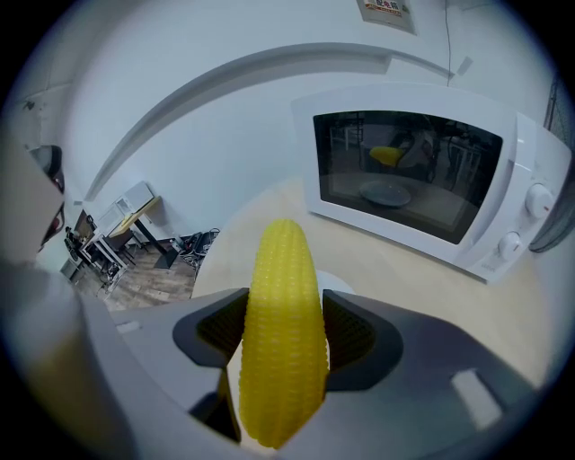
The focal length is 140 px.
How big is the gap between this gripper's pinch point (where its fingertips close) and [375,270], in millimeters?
179

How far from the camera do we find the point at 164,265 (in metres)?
1.339

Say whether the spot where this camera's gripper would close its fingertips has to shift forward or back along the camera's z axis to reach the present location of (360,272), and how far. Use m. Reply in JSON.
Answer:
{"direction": "forward", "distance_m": 0.096}

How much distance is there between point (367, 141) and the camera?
16.1 centimetres

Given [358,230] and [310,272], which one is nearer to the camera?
[310,272]

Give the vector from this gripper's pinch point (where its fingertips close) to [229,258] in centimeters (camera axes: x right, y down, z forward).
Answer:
(-12.4, 1.8, 17.7)

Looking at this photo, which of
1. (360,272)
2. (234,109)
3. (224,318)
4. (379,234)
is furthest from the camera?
(234,109)

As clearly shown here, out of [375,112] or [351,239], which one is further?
[351,239]

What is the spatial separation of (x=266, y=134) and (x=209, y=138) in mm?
477

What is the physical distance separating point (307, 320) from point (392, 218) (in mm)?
223

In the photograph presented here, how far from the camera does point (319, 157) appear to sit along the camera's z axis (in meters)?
0.234

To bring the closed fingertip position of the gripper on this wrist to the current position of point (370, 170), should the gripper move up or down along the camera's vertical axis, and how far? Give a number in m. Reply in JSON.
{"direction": "up", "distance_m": 0.141}

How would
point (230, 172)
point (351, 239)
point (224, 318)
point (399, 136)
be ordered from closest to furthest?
point (224, 318) → point (399, 136) → point (351, 239) → point (230, 172)

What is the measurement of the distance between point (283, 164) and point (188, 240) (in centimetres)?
153.9

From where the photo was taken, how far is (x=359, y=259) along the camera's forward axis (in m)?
0.222

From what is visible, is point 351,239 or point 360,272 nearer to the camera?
point 360,272

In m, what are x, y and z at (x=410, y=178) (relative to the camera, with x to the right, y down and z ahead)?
(0.172, -0.068, 0.147)

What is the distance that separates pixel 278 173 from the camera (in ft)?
3.603

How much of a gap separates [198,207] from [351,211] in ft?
5.151

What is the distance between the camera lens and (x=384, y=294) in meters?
0.165

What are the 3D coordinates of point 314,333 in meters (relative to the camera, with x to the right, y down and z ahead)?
(0.014, 0.059, 0.062)

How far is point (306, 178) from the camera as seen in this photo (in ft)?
0.936

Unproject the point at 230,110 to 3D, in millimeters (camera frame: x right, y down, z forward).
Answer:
(-430, -864, 775)

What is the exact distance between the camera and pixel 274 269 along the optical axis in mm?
84

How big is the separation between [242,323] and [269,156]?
1130mm

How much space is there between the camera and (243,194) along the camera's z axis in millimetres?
1231

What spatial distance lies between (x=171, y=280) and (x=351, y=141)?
1912 millimetres
